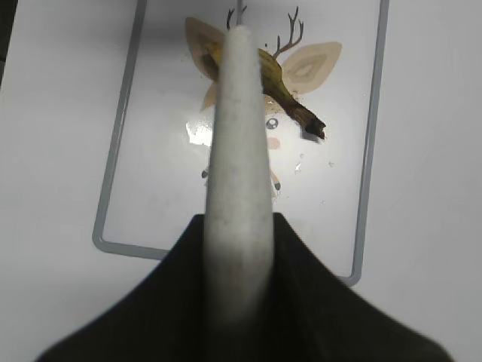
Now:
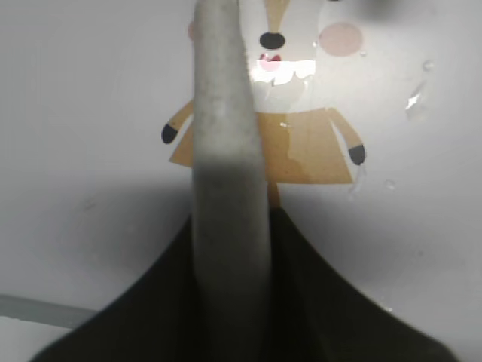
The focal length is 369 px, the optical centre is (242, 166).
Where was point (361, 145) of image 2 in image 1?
[279, 183]
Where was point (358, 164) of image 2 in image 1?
[277, 190]
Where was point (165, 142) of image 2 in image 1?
[201, 176]
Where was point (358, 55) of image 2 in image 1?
[278, 149]
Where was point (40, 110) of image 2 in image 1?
[146, 160]
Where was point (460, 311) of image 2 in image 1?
[313, 247]
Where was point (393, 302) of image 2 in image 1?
hidden
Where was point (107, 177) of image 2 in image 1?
[173, 190]
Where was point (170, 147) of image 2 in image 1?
[203, 179]
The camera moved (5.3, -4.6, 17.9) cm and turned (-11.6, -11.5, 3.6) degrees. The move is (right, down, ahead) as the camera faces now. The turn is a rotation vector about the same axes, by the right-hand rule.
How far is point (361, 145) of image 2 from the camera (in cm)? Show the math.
Same point in image 1: (279, 183)
Lens distortion: small
Without the rotation = (279, 183) rotated by (11.6, 11.5, -3.6) degrees = (356, 102)
Shift in y = 102 − 145 = -43 px
Pixels from centre = 102 − 166 = -64 px
Depth = (focal length × move down − pixels from centre × move ahead) ÷ shift = (369 × (-4.6) − (-64) × 17.9) ÷ (-43) = (-1697.4 − (-1145.6)) ÷ (-43) = -551.8 ÷ (-43) = 12.8 cm
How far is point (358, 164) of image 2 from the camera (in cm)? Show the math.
Same point in image 1: (277, 190)
Lens distortion: small
Without the rotation = (277, 190) rotated by (11.6, 11.5, -3.6) degrees = (354, 109)
Shift in y = 109 − 164 = -55 px
Pixels from centre = 109 − 166 = -57 px
Depth = (focal length × move down − pixels from centre × move ahead) ÷ shift = (369 × (-4.6) − (-57) × 17.9) ÷ (-55) = (-1697.4 − (-1020.3)) ÷ (-55) = -677.1 ÷ (-55) = 12.3 cm
